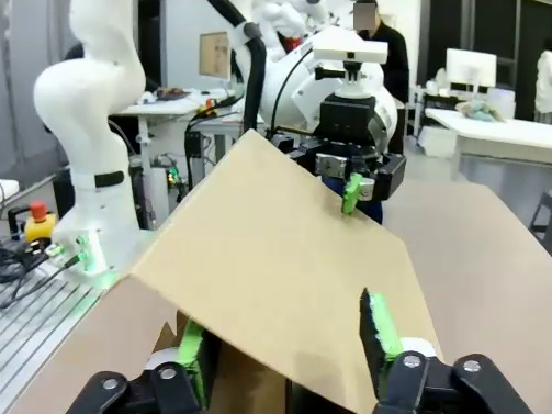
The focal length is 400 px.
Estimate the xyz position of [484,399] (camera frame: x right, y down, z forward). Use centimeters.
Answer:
(5.0, 4.7, 8.0)

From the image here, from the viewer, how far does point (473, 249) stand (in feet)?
1.764

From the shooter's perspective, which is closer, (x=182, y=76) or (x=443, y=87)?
(x=443, y=87)

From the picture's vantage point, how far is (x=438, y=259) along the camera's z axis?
1.696 ft

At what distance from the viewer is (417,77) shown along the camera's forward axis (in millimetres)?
5226

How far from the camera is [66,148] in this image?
60.9 cm

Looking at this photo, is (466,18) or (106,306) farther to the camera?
(466,18)

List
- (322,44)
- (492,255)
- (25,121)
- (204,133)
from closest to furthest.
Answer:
(322,44) → (492,255) → (204,133) → (25,121)

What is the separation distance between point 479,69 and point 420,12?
156.9 cm

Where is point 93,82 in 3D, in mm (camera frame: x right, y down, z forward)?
(-287, -193, 563)

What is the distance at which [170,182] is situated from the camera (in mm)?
2312

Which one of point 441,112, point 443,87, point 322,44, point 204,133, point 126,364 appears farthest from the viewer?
point 443,87

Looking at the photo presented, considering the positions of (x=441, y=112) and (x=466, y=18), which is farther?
(x=466, y=18)

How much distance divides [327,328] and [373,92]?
0.307 m

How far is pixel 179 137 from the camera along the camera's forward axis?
239.2 centimetres

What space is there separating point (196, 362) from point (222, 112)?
2.317m

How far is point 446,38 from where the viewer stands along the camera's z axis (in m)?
4.954

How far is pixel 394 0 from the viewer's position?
4907 millimetres

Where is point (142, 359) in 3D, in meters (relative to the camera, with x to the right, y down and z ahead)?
(-0.124, 0.142, 0.339)

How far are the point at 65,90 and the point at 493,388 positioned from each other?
2.035 ft

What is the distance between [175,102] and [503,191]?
2802mm

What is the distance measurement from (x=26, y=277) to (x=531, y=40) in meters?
6.429

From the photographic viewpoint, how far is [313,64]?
447 mm
